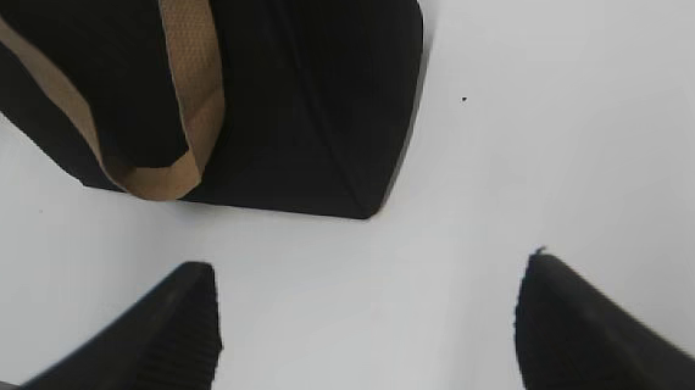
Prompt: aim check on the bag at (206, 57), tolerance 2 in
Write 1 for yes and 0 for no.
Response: 0

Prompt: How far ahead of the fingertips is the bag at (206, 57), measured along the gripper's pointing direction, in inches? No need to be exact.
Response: 8

